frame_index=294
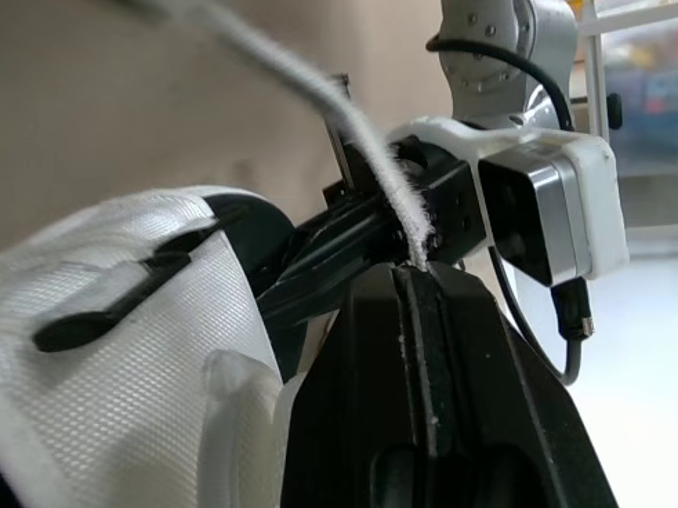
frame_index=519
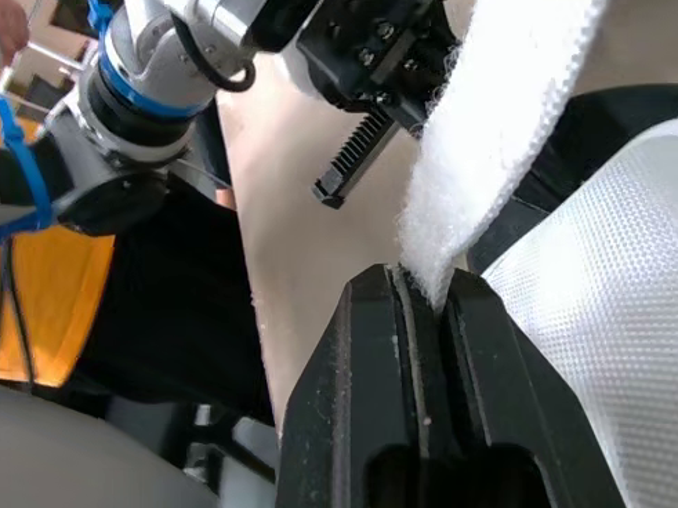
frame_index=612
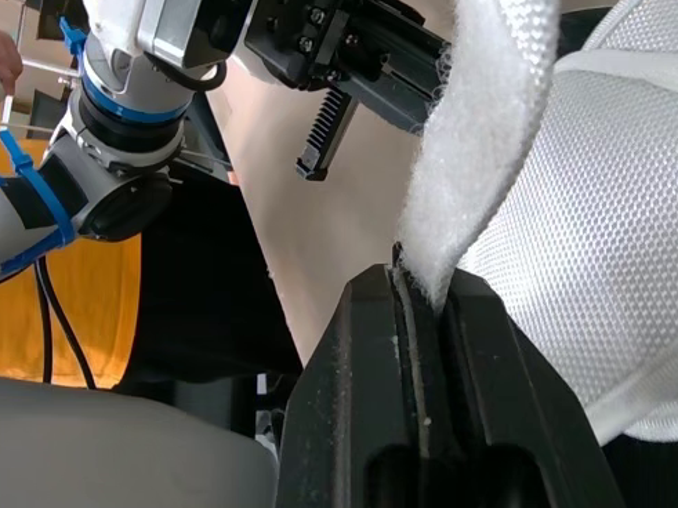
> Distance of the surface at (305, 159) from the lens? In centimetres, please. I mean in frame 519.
33.3 centimetres
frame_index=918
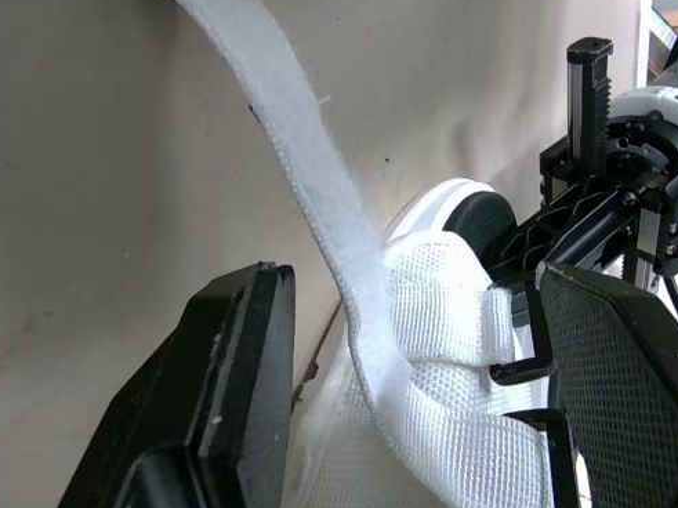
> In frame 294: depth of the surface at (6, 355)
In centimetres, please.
8.3 centimetres
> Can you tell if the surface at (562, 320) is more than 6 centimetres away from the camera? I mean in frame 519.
yes
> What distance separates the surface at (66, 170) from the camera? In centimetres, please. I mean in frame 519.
30.8 centimetres
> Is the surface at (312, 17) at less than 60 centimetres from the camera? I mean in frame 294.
yes
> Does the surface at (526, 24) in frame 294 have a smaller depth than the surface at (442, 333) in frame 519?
no
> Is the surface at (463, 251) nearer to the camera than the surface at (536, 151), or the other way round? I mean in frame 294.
the surface at (536, 151)
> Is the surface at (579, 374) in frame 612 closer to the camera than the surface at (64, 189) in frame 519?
yes
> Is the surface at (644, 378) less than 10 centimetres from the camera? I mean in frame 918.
yes
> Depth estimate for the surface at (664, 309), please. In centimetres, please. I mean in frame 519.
9.5 centimetres
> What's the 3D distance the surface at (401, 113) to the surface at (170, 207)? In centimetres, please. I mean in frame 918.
9.4 centimetres
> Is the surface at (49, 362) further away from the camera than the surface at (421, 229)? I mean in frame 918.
no
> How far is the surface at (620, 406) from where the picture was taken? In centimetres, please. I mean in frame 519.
9.3 centimetres
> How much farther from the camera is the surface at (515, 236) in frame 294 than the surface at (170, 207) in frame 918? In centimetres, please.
7.1 centimetres
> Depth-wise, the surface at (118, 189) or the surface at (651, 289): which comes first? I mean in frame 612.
the surface at (651, 289)
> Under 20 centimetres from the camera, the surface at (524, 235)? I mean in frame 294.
yes
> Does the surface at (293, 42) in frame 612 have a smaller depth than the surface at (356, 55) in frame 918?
no
